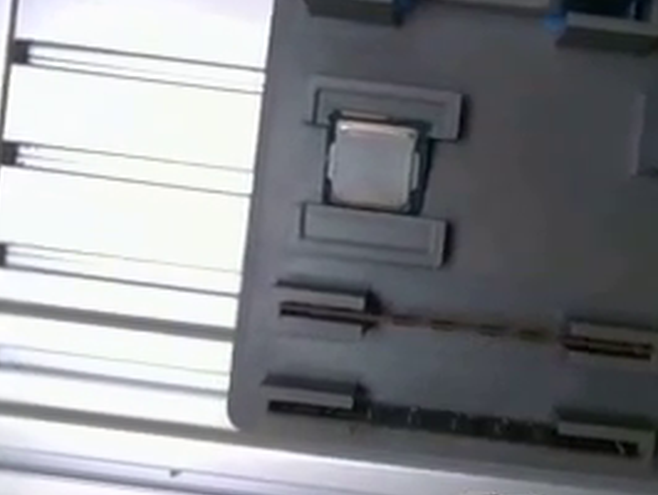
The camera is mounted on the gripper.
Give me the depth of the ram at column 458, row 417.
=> Around 36.8 centimetres.
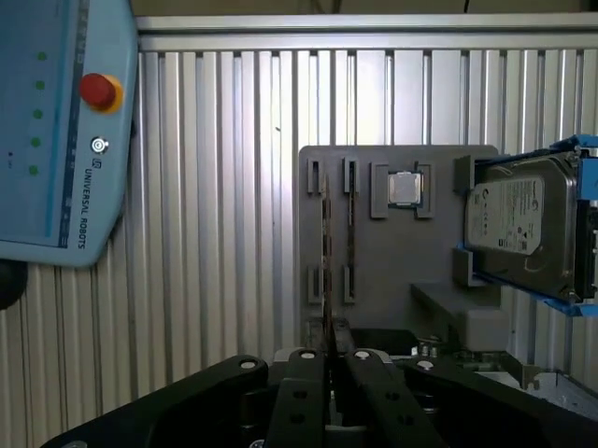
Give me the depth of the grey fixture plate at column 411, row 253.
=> Around 38.6 centimetres.
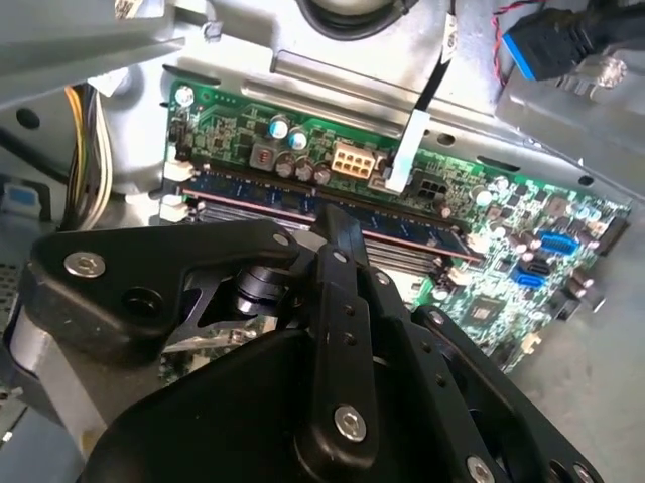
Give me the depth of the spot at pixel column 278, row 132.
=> Around 17.6 centimetres.
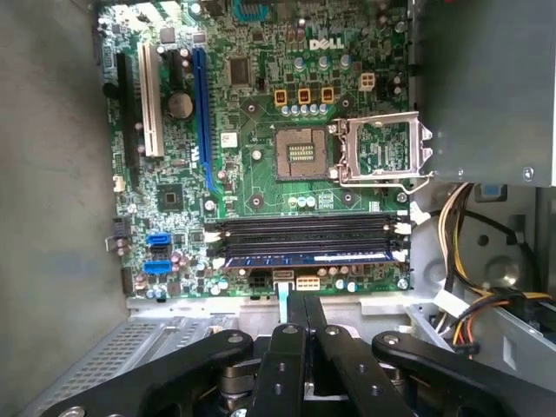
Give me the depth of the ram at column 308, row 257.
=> Around 27.1 centimetres.
